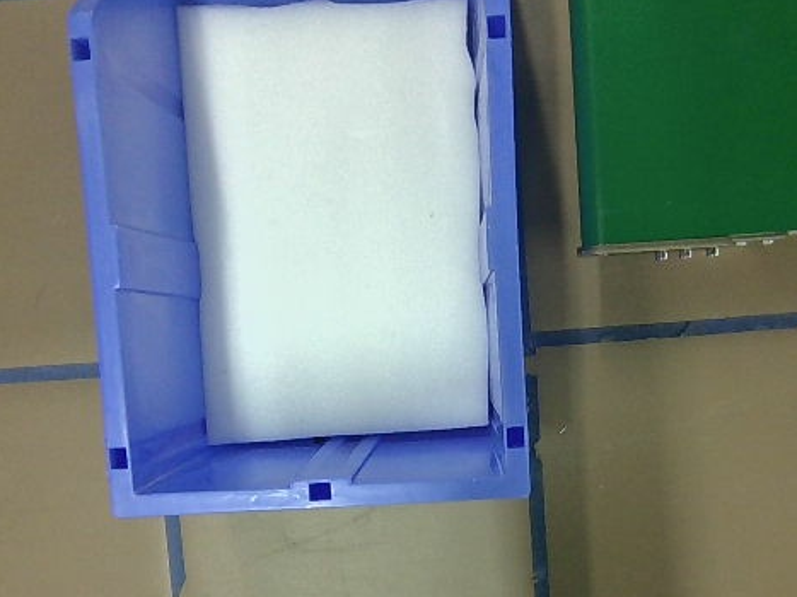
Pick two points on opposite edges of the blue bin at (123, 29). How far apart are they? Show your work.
Actual size ≈ 20.1 cm
Edge pixels: (92, 250), (516, 233)
Apparent size = sqrt((516 - 92)^2 + (250 - 233)^2) = 424 px
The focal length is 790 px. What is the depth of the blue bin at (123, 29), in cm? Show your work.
Depth = focal length * actual size / apparent size = 790 * 20.1 / 424 = 37.5 cm
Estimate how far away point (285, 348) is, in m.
0.478
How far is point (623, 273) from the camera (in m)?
0.510
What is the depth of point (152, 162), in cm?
42.4
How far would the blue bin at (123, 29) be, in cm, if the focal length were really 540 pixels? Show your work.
Depth = focal length * actual size / apparent size = 540 * 20.1 / 424 = 25.6 cm
